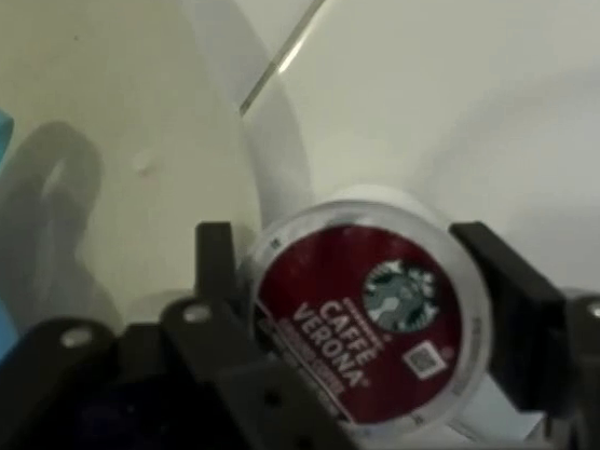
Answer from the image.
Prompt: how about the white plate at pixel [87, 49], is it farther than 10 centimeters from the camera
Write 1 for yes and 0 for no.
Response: 1

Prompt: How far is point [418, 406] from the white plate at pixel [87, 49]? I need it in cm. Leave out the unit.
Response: 10.5

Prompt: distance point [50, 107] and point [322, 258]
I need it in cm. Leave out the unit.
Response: 7.7

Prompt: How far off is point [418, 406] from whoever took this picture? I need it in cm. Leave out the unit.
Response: 16.4

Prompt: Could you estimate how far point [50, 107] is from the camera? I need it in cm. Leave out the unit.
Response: 18.4

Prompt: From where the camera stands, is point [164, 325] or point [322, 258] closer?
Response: point [164, 325]

